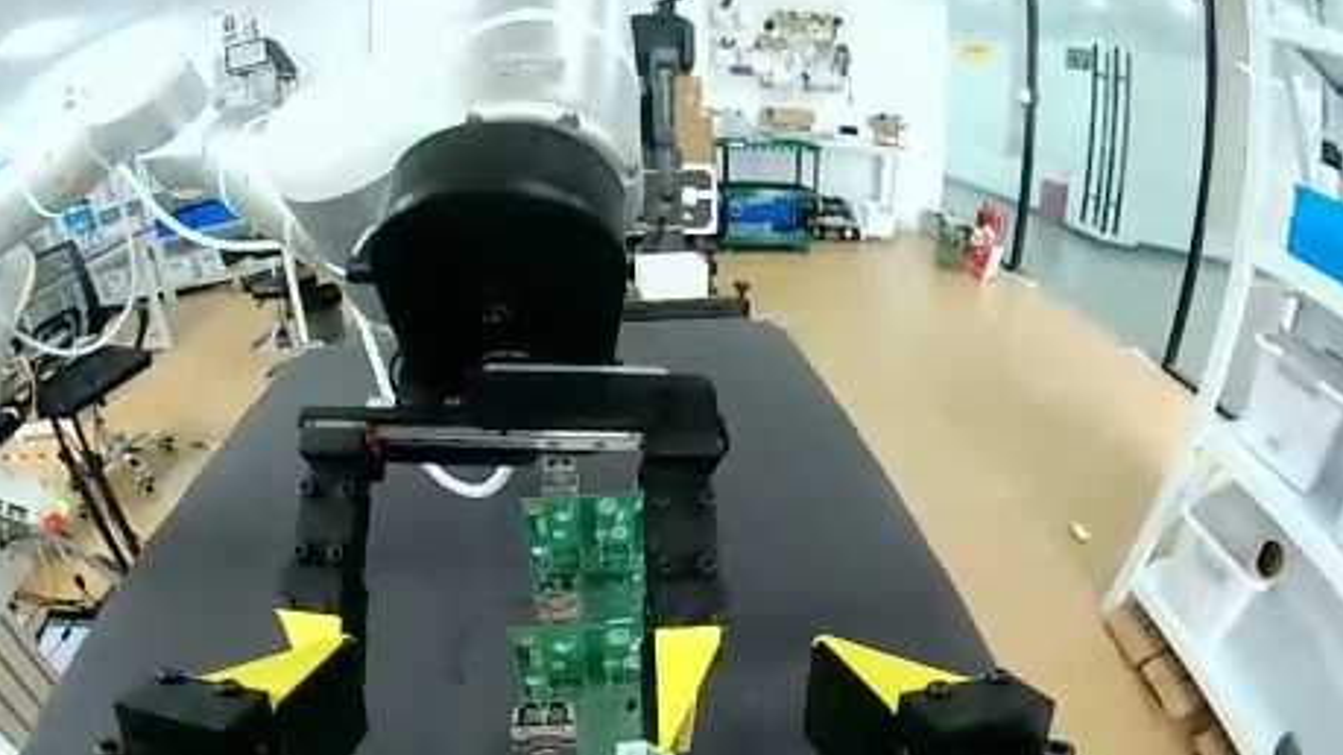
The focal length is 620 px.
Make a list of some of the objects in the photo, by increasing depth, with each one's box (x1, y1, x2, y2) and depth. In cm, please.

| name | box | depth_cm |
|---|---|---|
| green circuit board | [524, 492, 644, 623] | 28.4 |
| black office chair | [243, 263, 342, 351] | 231.7 |
| cardboard box | [673, 73, 714, 164] | 301.4 |
| blue bin | [729, 196, 799, 231] | 358.5 |

